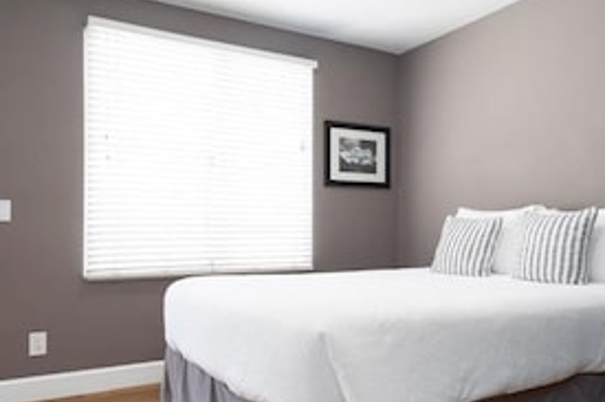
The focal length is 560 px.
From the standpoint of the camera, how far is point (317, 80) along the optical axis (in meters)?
4.41

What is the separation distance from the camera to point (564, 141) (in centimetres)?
328

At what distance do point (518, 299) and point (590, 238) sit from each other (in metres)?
0.83

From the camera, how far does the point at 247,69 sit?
413 centimetres

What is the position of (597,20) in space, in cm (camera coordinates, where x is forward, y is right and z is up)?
(310, 171, 103)

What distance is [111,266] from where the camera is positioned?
3667 millimetres

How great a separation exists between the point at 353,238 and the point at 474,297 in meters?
2.34

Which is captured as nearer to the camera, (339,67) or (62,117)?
(62,117)

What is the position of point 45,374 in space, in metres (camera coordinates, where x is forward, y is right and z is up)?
(3.45, -1.46, -1.03)

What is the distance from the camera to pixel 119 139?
147 inches

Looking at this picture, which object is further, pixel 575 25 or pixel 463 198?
pixel 463 198

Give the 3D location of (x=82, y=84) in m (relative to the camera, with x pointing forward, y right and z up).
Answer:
(3.64, -1.29, 0.69)

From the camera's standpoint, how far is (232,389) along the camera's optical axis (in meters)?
2.12

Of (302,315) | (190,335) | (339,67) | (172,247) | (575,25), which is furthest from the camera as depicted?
(339,67)

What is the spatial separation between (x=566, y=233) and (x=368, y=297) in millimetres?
1238

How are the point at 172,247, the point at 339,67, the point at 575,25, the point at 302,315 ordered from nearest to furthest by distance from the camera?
the point at 302,315 < the point at 575,25 < the point at 172,247 < the point at 339,67

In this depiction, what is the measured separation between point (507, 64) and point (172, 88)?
2.23 metres

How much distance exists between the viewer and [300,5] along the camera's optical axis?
3.85 m

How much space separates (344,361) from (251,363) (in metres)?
0.44

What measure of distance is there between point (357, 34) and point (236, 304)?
111 inches

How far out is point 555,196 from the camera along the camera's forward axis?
3.32m

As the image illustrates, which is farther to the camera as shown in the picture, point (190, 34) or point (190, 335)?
point (190, 34)

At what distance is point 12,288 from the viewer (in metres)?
3.41
